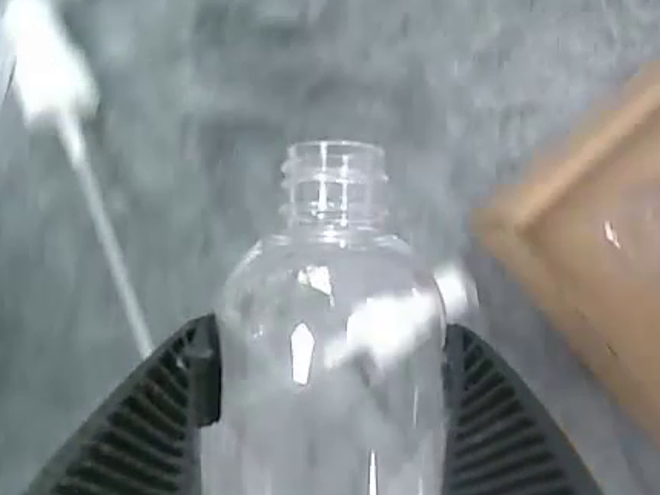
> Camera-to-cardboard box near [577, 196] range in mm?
252
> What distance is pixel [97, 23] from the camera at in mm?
243
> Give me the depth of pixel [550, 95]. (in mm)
250
